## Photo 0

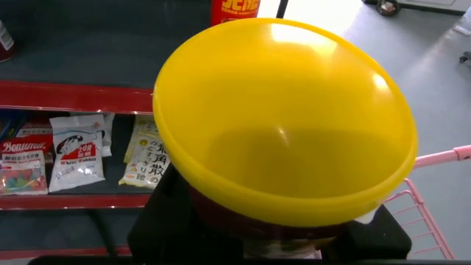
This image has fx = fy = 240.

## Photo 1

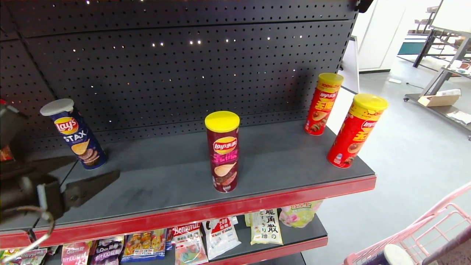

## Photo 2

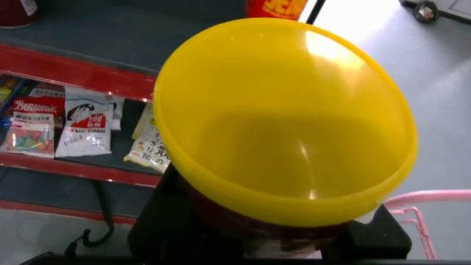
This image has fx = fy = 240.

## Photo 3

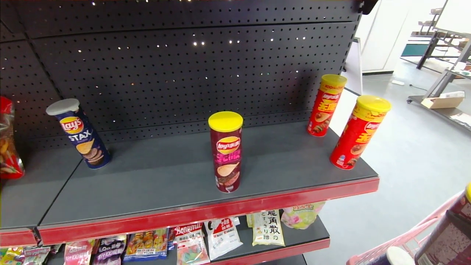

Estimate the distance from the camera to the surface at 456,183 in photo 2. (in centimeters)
~168.0 cm
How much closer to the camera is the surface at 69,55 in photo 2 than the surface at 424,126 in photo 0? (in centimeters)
154.2 cm
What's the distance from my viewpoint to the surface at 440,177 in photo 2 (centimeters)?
~166.4 cm
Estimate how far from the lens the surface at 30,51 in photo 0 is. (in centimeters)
~36.6 cm
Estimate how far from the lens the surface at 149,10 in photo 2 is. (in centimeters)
~40.2 cm
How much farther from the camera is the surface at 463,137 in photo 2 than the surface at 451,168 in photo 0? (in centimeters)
30.6 cm
